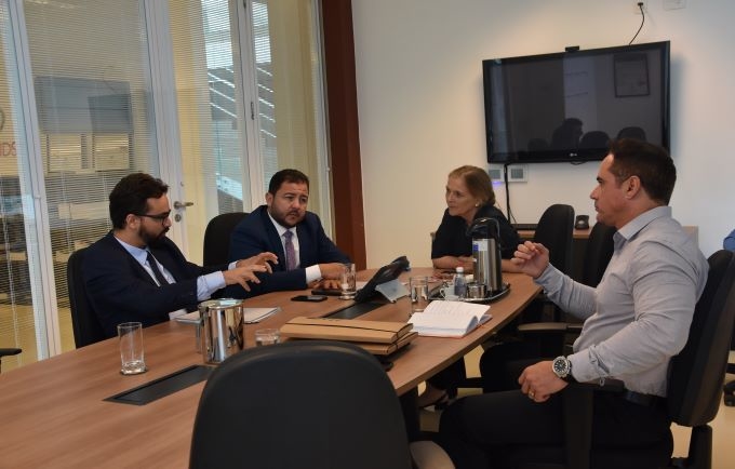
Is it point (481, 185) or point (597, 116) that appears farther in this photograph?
point (597, 116)

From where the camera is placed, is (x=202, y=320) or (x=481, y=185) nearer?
(x=202, y=320)

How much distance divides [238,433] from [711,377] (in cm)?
134

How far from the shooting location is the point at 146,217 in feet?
9.13

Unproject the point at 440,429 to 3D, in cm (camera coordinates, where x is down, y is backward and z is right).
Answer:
(62, -224, 23)

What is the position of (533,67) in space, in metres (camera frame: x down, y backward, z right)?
(-1.23, -5.23, 1.22)

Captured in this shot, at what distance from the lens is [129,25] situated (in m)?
4.38

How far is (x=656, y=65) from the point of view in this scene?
4793mm

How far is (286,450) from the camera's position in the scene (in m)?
1.17

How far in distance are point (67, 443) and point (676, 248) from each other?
1602mm

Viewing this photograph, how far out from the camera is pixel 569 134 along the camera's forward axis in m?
5.17

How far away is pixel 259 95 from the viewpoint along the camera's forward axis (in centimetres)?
545

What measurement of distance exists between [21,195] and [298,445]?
10.3 ft

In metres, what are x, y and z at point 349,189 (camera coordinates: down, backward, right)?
(-0.38, -5.99, -0.15)

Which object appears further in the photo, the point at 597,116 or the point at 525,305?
the point at 597,116

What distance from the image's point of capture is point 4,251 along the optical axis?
3676mm

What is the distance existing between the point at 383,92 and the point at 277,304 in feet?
11.1

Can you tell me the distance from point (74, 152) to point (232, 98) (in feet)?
4.82

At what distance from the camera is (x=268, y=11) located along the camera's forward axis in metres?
5.54

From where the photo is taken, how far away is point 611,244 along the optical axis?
3.04m

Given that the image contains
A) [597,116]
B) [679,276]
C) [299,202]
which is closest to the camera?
[679,276]

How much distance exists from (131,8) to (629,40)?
3.34 meters

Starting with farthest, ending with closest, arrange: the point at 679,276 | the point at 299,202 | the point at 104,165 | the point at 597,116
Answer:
the point at 597,116 → the point at 104,165 → the point at 299,202 → the point at 679,276
